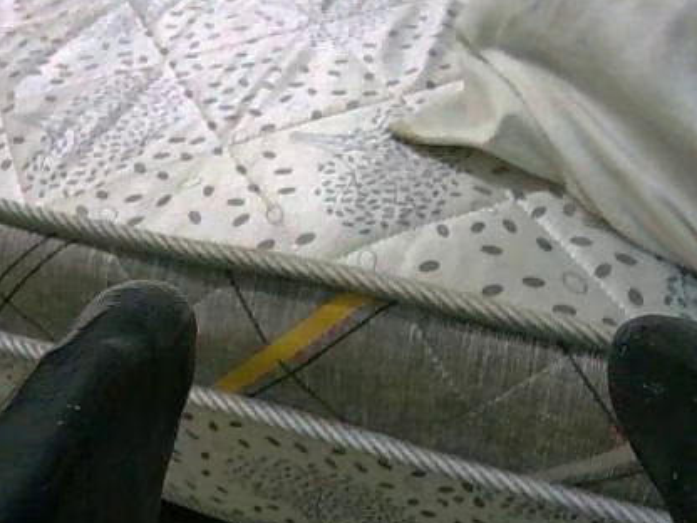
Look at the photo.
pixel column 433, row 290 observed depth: 267 mm
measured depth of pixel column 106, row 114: 375 mm
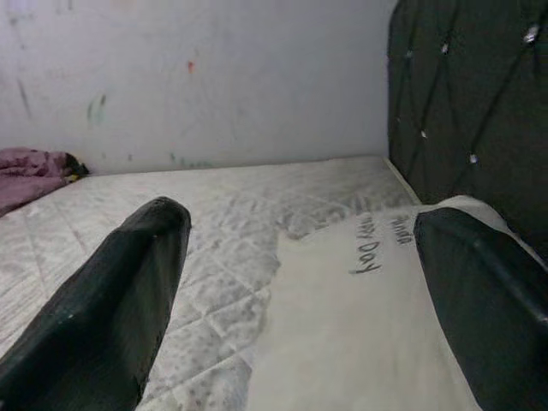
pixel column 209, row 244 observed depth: 780 mm
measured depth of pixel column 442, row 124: 691 mm
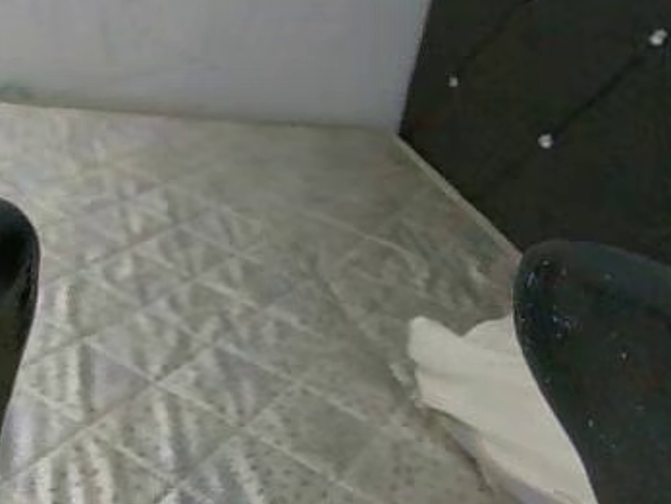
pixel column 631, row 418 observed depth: 86 mm
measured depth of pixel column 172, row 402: 723 mm
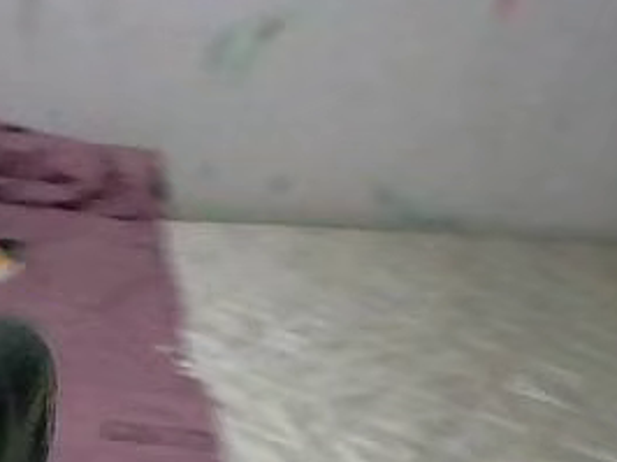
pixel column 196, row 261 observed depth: 1330 mm
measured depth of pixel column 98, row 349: 979 mm
